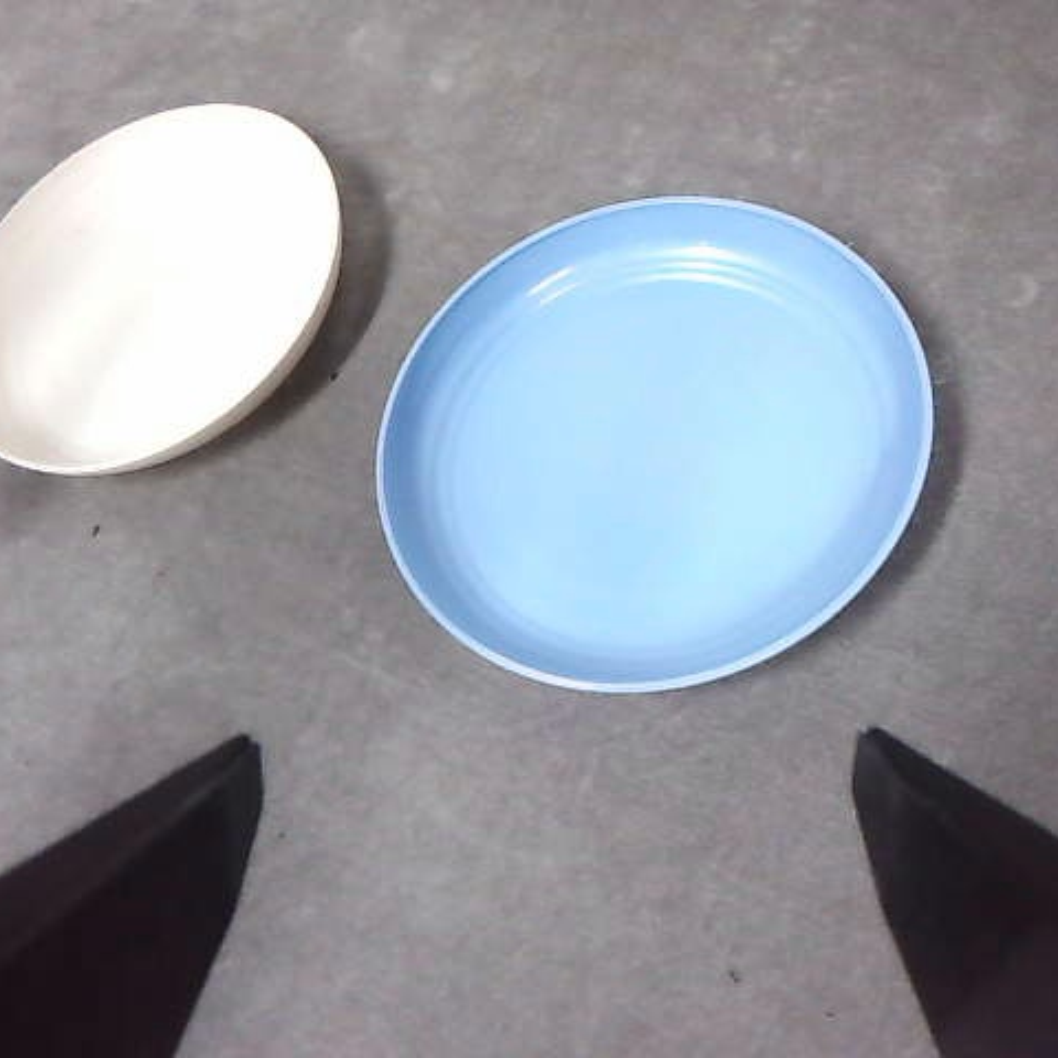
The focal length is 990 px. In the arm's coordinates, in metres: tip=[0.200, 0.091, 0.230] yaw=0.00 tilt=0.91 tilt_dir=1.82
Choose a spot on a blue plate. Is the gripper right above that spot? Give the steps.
Blue plate: at (655, 439)
Where the gripper would land: (765, 948)
Gap right in the picture ≈ -0.022 m
Gap up in the picture ≈ 0.175 m
Picture right, in the arm's axes = (cos(yaw), sin(yaw)) = (cos(0.00), sin(0.00)) = (1.000, 0.000)
Picture up, in the arm's axes = (-sin(yaw), cos(yaw)) = (0.000, 1.000)
Move = gap right × picture right + gap up × picture up = -0.022 × (1.000, 0.000) + 0.175 × (0.000, 1.000) = (-0.022, 0.175) m
Target = tip + move = (0.200, 0.091) + (-0.022, 0.175) = (0.178, 0.266) m
Distance to move = √((-0.022)² + 0.175²) = 0.176 m
Lined up (within 0.02 m)? 0.176 ≥ 0.02, so no
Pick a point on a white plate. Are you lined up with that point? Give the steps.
White plate: at (144, 287)
Where the gripper would land: (765, 948)
Gap right in the picture ≈ -0.263 m
Gap up in the picture ≈ 0.296 m
Picture right, in the arm's axes = (cos(yaw), sin(yaw)) = (cos(0.00), sin(0.00)) = (1.000, 0.000)
Picture up, in the arm's axes = (-sin(yaw), cos(yaw)) = (0.000, 1.000)
Move = gap right × picture right + gap up × picture up = -0.263 × (1.000, 0.000) + 0.296 × (0.000, 1.000) = (-0.263, 0.296) m
Target = tip + move = (0.200, 0.091) + (-0.263, 0.296) = (-0.063, 0.387) m
Distance to move = √((-0.263)² + 0.296²) = 0.396 m
Lined up (within 0.02 m)? 0.396 ≥ 0.02, so no
